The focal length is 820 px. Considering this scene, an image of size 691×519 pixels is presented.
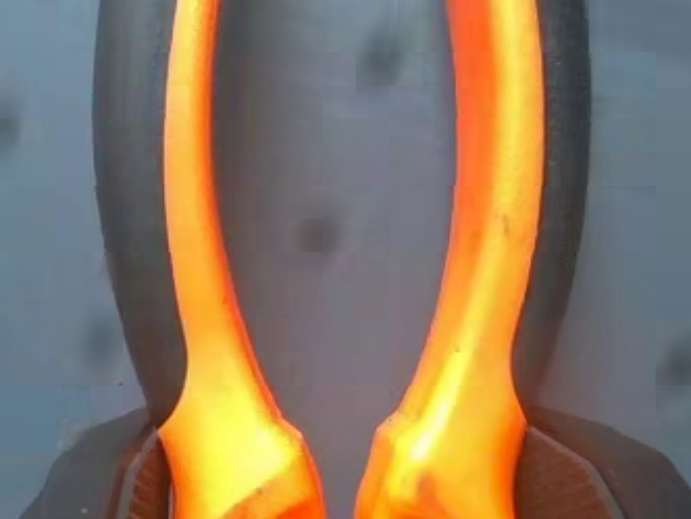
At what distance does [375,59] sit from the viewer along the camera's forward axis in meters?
0.105

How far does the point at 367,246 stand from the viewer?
106 mm

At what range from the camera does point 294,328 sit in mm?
107

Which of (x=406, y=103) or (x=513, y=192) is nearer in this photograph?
(x=513, y=192)

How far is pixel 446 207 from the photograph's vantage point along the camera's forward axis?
10.5 cm

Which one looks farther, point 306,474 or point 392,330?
point 392,330

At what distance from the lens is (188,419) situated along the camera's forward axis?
8.1 centimetres

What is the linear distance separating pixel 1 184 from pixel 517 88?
6.9cm

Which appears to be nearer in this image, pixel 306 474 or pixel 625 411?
pixel 306 474

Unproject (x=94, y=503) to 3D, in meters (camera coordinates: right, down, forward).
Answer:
(-0.023, 0.022, 0.071)

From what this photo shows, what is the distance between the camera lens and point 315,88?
0.346ft

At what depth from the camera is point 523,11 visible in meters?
0.083

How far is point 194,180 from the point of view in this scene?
0.079 metres

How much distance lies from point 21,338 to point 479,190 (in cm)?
6.6

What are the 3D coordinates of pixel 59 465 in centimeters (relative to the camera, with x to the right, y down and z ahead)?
(-2.9, 2.1, 7.8)

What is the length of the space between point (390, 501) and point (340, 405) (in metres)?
0.026

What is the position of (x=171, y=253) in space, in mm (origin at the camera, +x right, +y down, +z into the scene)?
(-17, -1, 80)

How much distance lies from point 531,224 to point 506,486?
0.087 ft

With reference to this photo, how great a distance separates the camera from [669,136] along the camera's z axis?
103 millimetres

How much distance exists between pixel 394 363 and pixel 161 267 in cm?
3.7
